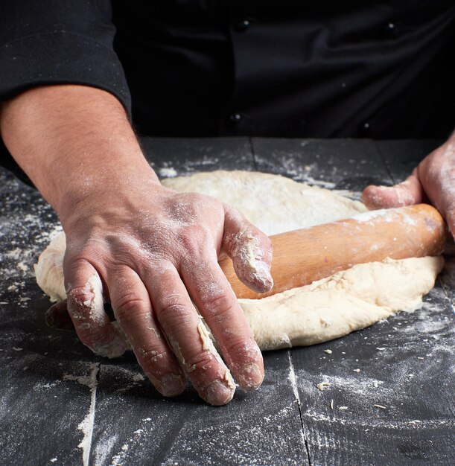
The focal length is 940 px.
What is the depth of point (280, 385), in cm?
62.9
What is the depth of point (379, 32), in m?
0.98
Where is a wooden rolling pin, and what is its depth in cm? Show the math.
Location: (347, 246)
Edge pixels: (228, 278), (443, 219)
Size in the image = sqrt((443 - 228)^2 + (278 - 219)^2) = 223 px
Actual size: about 17.5 cm
Depth = focal length * actual size / size in the image = 940 * 17.5 / 223 = 73.8 cm
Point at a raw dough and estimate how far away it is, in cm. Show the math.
Location: (303, 302)
Edge pixels: (56, 237), (428, 290)
Size in the image = sqrt((428 - 56)^2 + (290 - 237)^2) = 376 px
Actual size: about 29.1 cm
Depth = focal length * actual size / size in the image = 940 * 29.1 / 376 = 72.8 cm
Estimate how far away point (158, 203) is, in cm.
65.0
